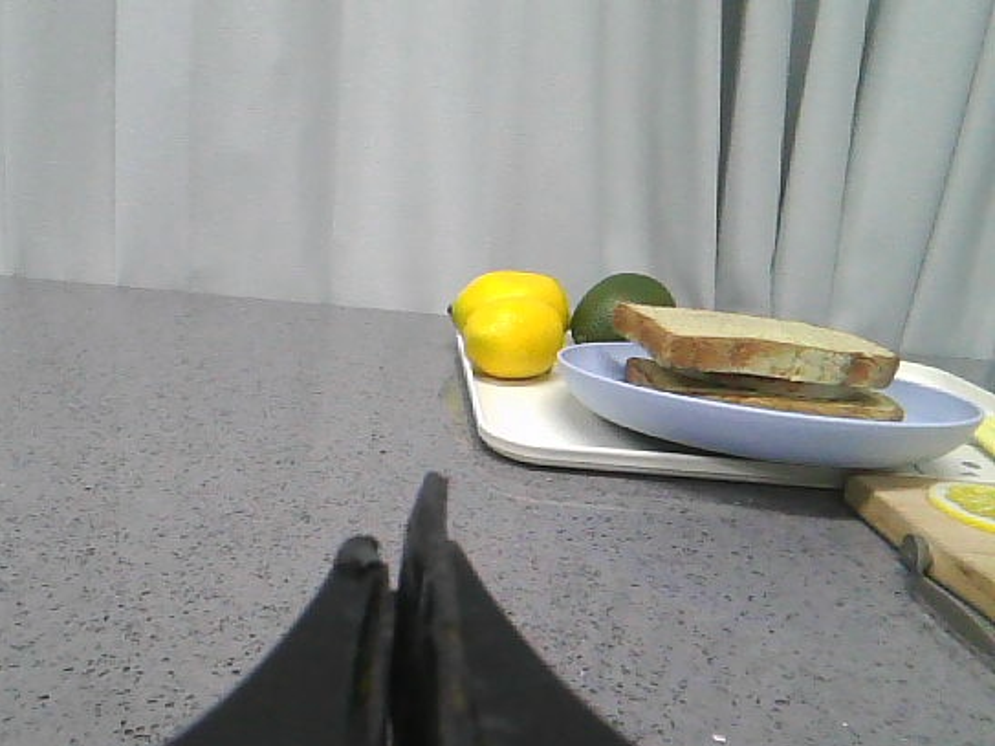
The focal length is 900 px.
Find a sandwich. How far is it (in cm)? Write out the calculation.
Position in the image: (715, 356)
Edge pixels: (641, 346), (892, 379)
Span in pixels = √((892 − 641)² + (379 − 346)²) = 253 px
Physical span ≈ 13.3 cm
Depth = focal length × physical span / span in pixels = 900 × 13.3 / 253 = 47.3 cm
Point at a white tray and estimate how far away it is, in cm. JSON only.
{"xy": [532, 422], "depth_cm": 52.6}
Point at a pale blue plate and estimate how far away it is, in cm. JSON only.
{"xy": [631, 402], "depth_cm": 45.4}
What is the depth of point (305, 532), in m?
0.371
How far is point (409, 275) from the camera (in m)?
0.789
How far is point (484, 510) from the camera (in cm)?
40.7
